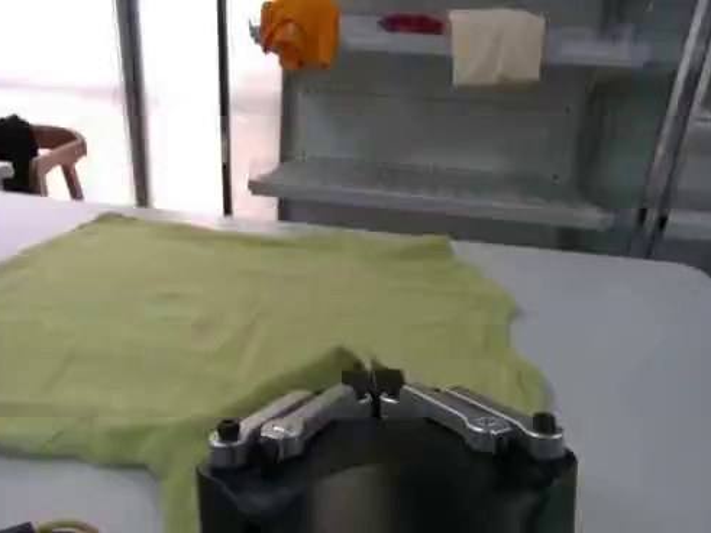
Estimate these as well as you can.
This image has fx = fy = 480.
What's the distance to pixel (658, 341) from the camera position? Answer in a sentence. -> The camera sees pixel (658, 341) at a depth of 0.421 m.
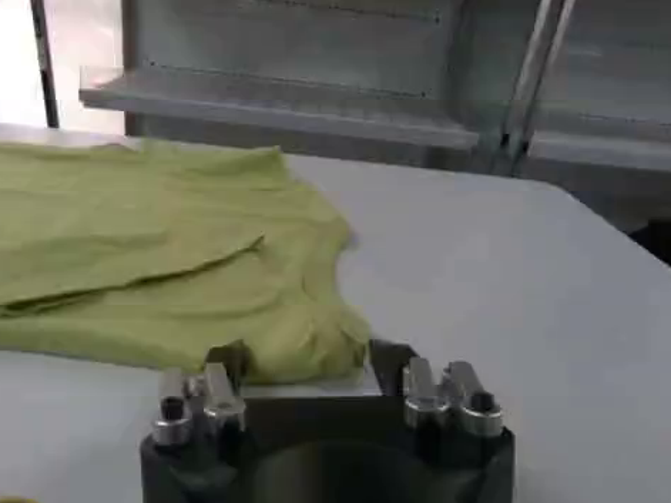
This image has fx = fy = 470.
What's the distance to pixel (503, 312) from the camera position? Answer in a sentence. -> The camera sees pixel (503, 312) at a depth of 0.302 m.
